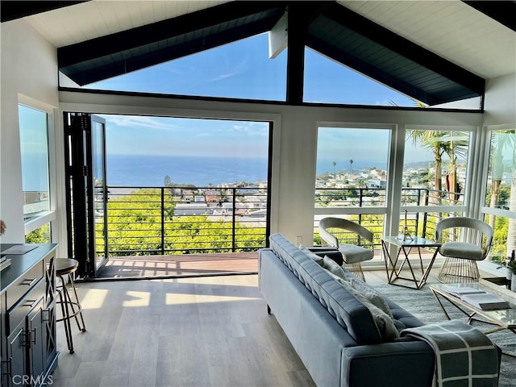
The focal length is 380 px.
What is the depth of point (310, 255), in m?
2.98
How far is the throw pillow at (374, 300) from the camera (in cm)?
229.9
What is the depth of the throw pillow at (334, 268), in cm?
288.5
